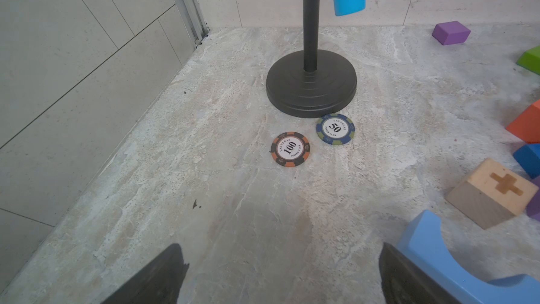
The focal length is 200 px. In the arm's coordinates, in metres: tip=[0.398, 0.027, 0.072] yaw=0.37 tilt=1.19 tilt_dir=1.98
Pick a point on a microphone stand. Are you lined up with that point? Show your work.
Microphone stand: at (311, 85)
Going straight down, the gripper lands at: (290, 274)
Offset right in the image ≈ 0.032 m
Offset up in the image ≈ 0.172 m
Image right, in the arm's axes = (cos(yaw), sin(yaw)) = (cos(0.37), sin(0.37)) = (0.932, 0.362)
Image up, in the arm's axes = (-sin(yaw), cos(yaw)) = (-0.362, 0.932)
Move = offset right × image right + offset up × image up = 0.032 × (0.932, 0.362) + 0.172 × (-0.362, 0.932) = (-0.032, 0.172) m
Target = tip + move = (0.398, 0.027) + (-0.032, 0.172) = (0.366, 0.199) m
Length of the move = √((-0.032)² + 0.172²) = 0.175 m
Lined up (within 0.02 m)? 0.175 ≥ 0.02, so no
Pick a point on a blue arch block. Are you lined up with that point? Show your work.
Blue arch block: at (445, 252)
Going straight down, the gripper lands at: (290, 274)
Offset right in the image ≈ 0.092 m
Offset up in the image ≈ 0.004 m
Image right, in the arm's axes = (cos(yaw), sin(yaw)) = (cos(0.37), sin(0.37)) = (0.932, 0.362)
Image up, in the arm's axes = (-sin(yaw), cos(yaw)) = (-0.362, 0.932)
Move = offset right × image right + offset up × image up = 0.092 × (0.932, 0.362) + 0.004 × (-0.362, 0.932) = (0.084, 0.037) m
Target = tip + move = (0.398, 0.027) + (0.084, 0.037) = (0.482, 0.064) m
Length of the move = √(0.084² + 0.037²) = 0.092 m
Lined up (within 0.02 m)? 0.092 ≥ 0.02, so no
